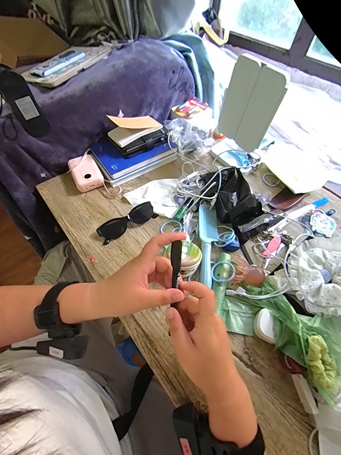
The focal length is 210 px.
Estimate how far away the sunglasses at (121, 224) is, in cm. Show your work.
Endpoints: (99, 236), (152, 207)
Real size ≈ 14.1 cm
Size in pixels = √((152 − 99)² + (236 − 207)²) = 60 px
Distance = focal length × real size ÷ size in pixels = 210 × 14.1 ÷ 60 = 49.4 cm
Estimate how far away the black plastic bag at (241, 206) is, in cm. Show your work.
Endpoints: (207, 173), (261, 232)
Real size ≈ 18.8 cm
Size in pixels = √((261 − 207)² + (232 − 173)²) = 80 px
Distance = focal length × real size ÷ size in pixels = 210 × 18.8 ÷ 80 = 49.4 cm
